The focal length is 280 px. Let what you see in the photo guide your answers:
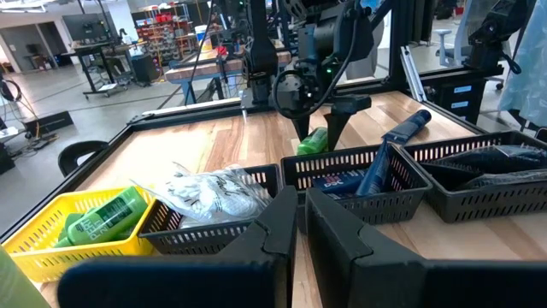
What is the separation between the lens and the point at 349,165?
386 millimetres

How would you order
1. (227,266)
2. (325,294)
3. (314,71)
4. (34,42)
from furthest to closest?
(34,42)
(314,71)
(325,294)
(227,266)

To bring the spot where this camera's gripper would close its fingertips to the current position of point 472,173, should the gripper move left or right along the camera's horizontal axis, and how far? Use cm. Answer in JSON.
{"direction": "right", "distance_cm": 20.0}

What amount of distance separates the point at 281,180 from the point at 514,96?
2.369 m

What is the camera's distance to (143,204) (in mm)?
325

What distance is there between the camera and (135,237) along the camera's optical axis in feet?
0.927

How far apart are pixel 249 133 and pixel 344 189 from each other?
1.086 feet

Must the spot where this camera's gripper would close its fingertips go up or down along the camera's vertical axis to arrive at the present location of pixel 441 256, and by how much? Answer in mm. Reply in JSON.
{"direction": "down", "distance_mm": 77}

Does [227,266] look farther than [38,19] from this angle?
No

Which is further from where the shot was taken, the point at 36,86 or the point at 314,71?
the point at 36,86

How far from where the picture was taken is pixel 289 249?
0.200 ft

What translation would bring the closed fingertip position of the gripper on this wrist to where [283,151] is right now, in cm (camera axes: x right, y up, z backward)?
(0.4, 2.9, -41.5)

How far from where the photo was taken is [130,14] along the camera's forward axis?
3.782 meters

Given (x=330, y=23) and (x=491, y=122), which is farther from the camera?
(x=491, y=122)

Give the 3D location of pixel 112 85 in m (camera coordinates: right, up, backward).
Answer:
(-2.429, 1.061, -4.087)

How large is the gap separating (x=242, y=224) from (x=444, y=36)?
2.993 meters

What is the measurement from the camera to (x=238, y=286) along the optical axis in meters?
0.035

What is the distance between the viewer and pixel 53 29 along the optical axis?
4.079 meters

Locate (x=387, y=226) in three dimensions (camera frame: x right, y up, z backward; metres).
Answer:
(0.127, -0.078, -0.312)

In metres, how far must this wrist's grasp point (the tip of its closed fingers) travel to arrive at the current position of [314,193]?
0.014

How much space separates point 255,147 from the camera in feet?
1.832

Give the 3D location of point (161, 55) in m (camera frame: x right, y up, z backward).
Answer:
(-1.657, 1.488, -4.014)

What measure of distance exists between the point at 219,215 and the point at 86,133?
11.300ft

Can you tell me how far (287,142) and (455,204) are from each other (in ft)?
1.079

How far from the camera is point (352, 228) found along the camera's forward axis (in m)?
0.071

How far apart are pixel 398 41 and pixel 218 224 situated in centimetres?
64.8

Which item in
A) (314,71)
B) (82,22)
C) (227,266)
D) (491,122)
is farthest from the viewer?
(82,22)
